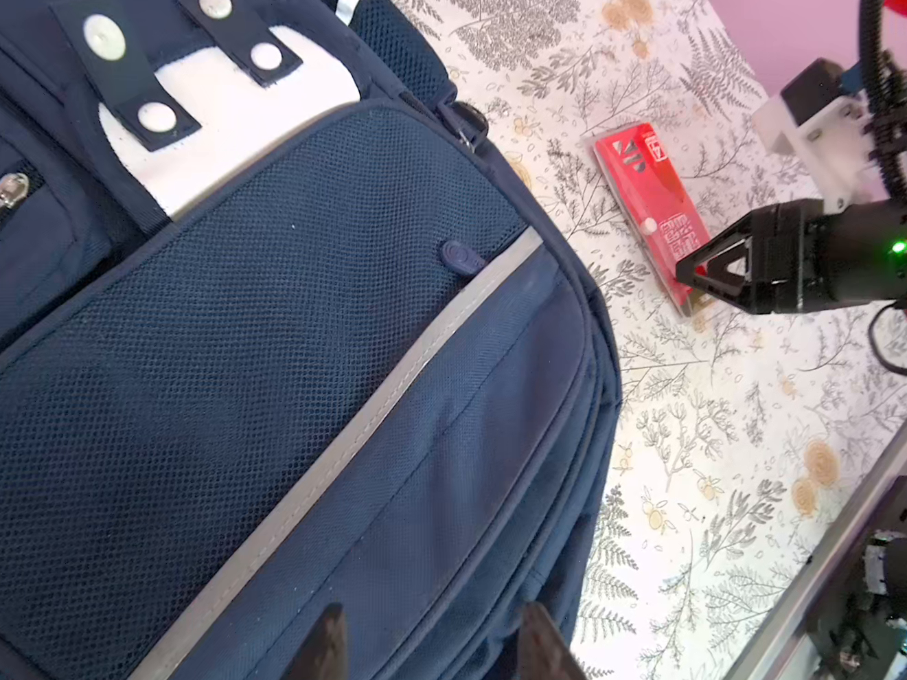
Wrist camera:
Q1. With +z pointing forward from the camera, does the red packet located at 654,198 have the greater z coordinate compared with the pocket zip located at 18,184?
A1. Yes.

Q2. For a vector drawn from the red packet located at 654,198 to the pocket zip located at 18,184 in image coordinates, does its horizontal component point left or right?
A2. Left.

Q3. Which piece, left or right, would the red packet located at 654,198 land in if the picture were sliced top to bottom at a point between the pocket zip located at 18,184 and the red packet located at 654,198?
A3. Right.

